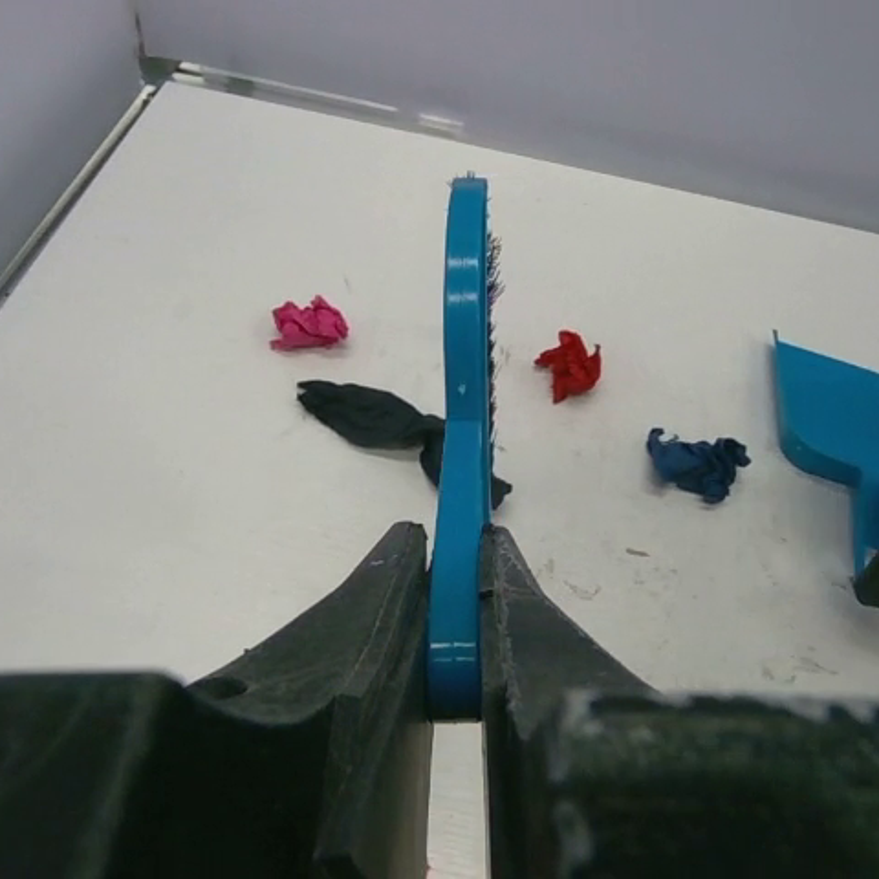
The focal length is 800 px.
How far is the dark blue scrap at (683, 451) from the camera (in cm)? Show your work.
True span ≈ 5.6 cm
Edge pixels: (649, 434), (735, 478)
Span in pixels = √((735 − 649)² + (478 − 434)²) = 97 px
Depth = focal length × true span / span in pixels = 800 × 5.6 / 97 = 46.2 cm
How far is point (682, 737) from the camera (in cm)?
3.1
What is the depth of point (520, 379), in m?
0.500
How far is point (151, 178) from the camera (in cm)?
56.0
